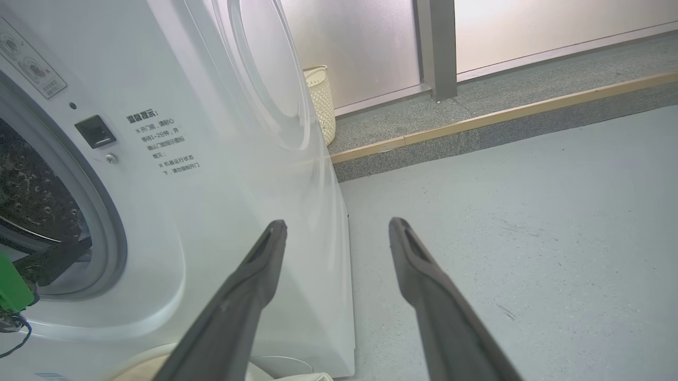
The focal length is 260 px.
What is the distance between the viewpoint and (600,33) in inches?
36.59

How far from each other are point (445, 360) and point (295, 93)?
0.463 metres

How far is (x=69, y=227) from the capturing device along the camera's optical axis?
0.262 m

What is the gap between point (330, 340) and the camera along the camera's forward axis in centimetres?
35.0

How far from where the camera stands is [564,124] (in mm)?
823

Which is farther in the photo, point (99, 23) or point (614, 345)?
point (614, 345)

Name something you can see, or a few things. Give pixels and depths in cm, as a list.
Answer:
- washing machine [228,158]: 19.7 cm

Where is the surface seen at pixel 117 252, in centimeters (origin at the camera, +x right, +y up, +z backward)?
(-23.5, -6.7, -27.6)

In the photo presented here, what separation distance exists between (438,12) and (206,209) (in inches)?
37.50

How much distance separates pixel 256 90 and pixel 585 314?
60.1cm

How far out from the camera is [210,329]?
2.49 inches

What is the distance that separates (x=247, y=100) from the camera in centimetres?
24.2

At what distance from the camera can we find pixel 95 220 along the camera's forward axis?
0.813ft

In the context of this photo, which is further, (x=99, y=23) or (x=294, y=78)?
(x=294, y=78)

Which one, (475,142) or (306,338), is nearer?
(306,338)

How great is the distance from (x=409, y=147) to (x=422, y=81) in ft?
1.101

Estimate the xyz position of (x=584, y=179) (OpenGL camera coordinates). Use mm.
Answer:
(637, 26, -646)

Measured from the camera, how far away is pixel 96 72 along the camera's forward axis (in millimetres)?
159
